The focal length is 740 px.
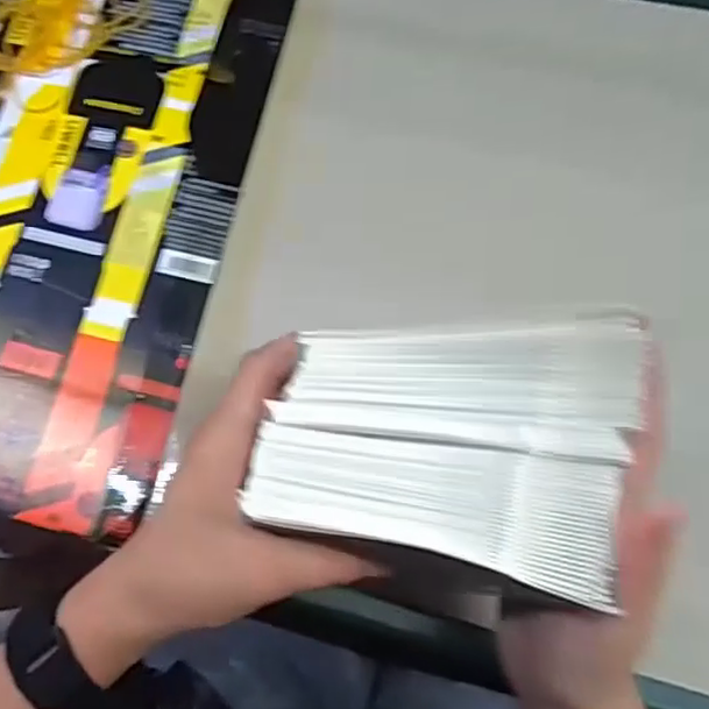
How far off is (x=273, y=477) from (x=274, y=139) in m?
0.26

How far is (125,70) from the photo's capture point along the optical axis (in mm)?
421

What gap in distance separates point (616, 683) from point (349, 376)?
0.472 feet

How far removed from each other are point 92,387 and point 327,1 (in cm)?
28.1

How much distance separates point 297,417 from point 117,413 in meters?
0.16

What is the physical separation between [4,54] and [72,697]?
0.36 m

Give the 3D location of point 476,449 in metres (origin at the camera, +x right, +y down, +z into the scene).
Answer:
(0.035, 0.029, 0.253)

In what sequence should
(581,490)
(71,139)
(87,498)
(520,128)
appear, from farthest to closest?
(520,128)
(71,139)
(87,498)
(581,490)

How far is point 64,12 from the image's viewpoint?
430 mm

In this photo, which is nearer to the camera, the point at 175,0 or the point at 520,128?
the point at 175,0

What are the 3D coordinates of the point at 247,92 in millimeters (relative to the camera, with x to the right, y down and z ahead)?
(-66, -158, 430)

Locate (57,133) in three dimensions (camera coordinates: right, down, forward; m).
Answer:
(-0.177, -0.133, 0.407)

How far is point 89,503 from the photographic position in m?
0.35

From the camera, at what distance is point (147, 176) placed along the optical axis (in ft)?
1.33

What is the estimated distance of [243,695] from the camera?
1.504 feet

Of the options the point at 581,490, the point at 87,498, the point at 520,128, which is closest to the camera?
the point at 581,490

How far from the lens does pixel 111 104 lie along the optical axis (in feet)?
1.36

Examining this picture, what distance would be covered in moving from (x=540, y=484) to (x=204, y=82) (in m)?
0.30

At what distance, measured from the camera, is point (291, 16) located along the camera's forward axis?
44.8cm

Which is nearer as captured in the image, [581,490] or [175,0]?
[581,490]

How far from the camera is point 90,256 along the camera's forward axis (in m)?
0.39

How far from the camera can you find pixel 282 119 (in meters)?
0.43

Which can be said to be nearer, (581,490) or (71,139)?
(581,490)
